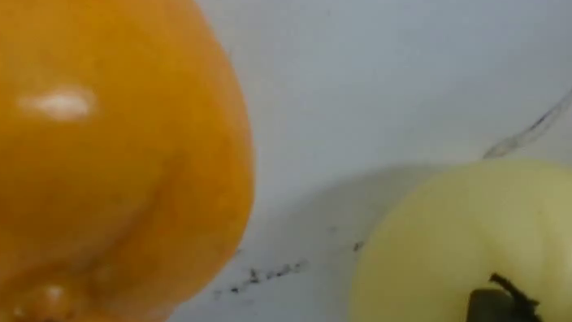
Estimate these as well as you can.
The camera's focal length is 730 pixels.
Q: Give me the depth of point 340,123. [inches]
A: 5.7 inches
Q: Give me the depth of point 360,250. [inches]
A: 5.8 inches
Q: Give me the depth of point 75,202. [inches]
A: 3.2 inches
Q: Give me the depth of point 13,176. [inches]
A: 3.0 inches
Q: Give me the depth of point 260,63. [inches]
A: 5.6 inches
